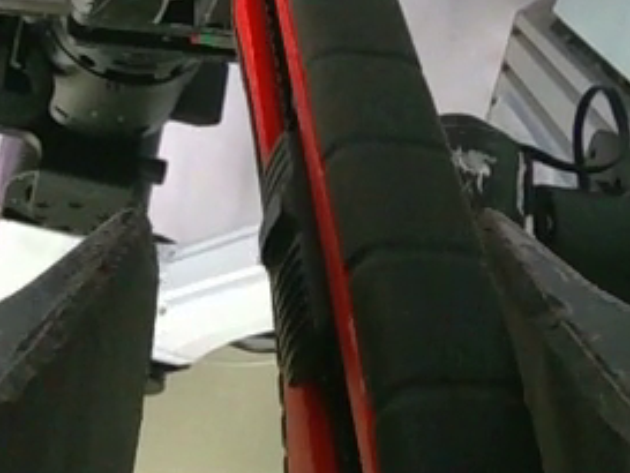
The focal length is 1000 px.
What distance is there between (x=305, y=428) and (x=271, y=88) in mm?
54

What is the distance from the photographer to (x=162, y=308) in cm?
56.9

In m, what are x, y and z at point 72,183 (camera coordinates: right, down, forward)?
(-0.089, -0.020, 0.367)

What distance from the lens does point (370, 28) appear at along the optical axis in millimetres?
136

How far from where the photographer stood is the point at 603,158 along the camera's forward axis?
55.8cm

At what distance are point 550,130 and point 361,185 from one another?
1.848 ft

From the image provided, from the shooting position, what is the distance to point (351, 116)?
0.13m

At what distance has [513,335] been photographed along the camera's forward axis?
110mm

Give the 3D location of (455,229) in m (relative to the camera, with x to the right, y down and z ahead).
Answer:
(0.016, -0.001, 0.117)

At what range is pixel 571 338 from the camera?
98 mm

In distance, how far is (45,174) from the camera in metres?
0.36

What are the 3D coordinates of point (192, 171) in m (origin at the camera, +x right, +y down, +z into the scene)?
(-0.098, -0.053, 0.797)

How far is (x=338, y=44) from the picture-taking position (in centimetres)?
13.3

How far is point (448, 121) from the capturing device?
0.46 m
